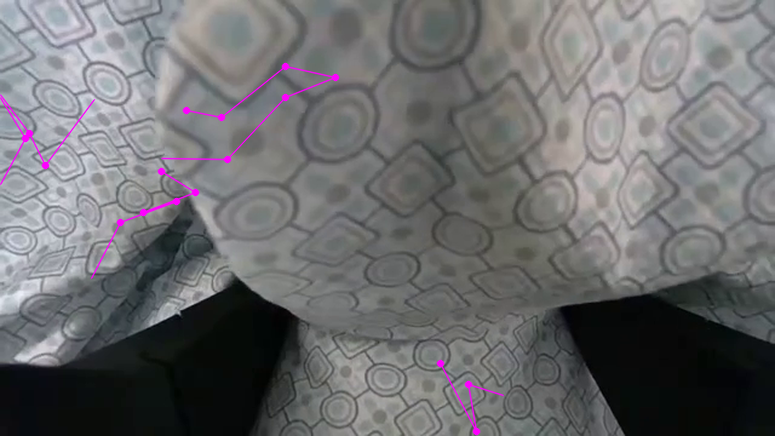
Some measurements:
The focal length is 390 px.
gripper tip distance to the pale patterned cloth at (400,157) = 6.6 centimeters
